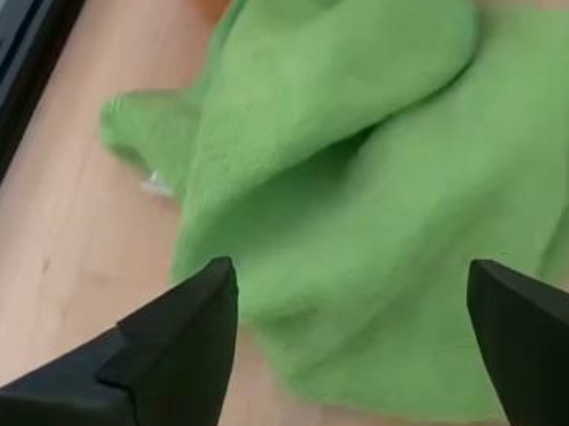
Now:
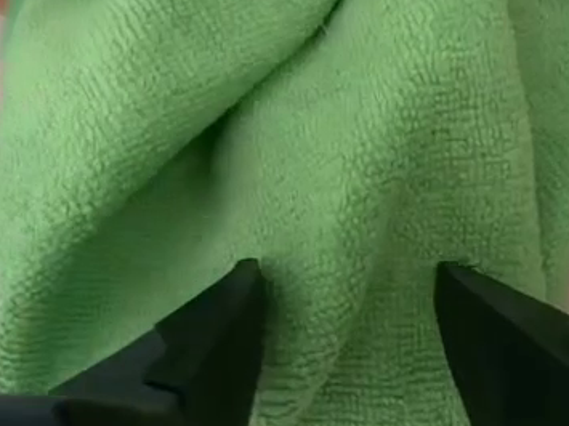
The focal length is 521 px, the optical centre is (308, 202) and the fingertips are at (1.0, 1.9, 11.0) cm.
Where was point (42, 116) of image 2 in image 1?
[246, 98]
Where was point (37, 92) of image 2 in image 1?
[244, 82]
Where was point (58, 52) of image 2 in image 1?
[263, 59]
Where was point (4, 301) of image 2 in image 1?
[190, 219]
